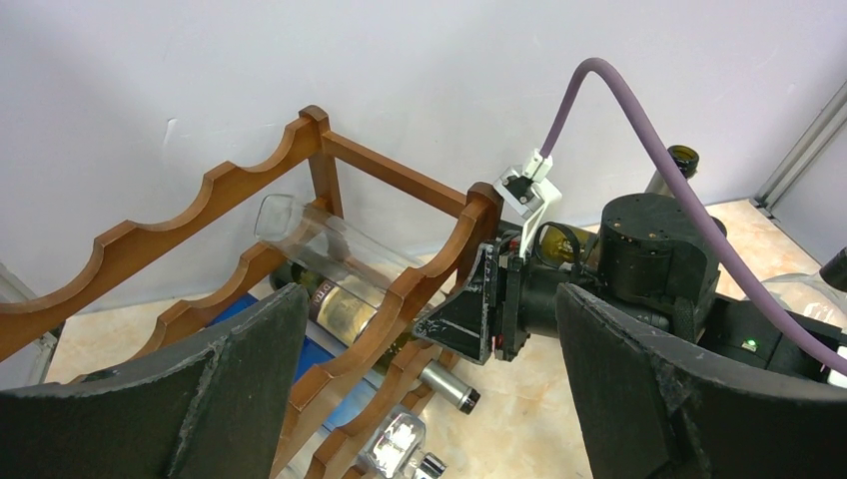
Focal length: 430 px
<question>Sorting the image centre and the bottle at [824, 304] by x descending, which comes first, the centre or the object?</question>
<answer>the object</answer>
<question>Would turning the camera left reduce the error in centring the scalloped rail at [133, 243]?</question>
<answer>yes</answer>
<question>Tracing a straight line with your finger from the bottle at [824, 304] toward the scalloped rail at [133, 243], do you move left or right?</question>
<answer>left</answer>
